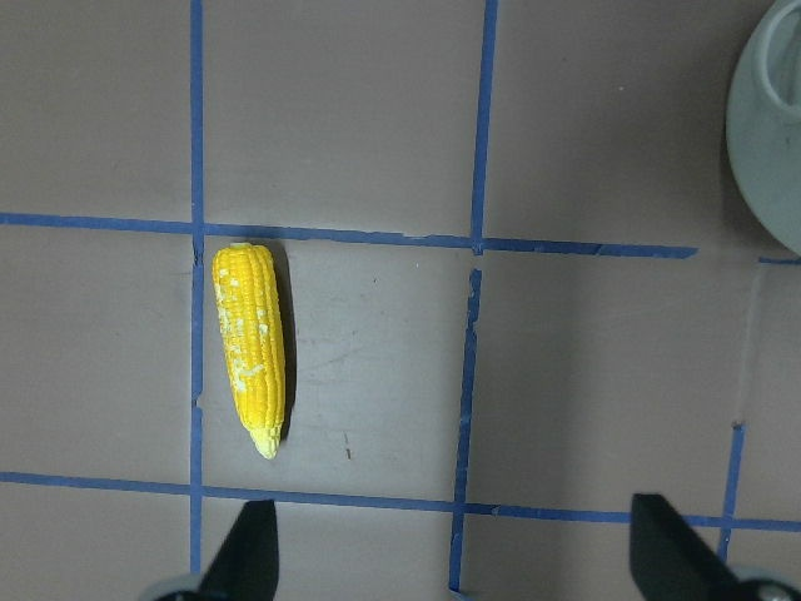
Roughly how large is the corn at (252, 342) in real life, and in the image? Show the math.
Physical size ≈ 18.0 cm
Edge pixels: (239, 244), (269, 458)
Apparent size = √((269 − 239)² + (458 − 244)²) = 216 px
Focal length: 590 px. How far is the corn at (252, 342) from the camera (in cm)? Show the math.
Distance = focal length × physical size ÷ apparent size = 590 × 18.0 ÷ 216 = 49.2 cm
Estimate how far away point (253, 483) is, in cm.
52.5
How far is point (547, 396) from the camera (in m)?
0.51
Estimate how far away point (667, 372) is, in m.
0.50
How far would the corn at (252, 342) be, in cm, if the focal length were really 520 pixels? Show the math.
Distance = focal length × physical size ÷ apparent size = 520 × 18.0 ÷ 216 = 43.3 cm
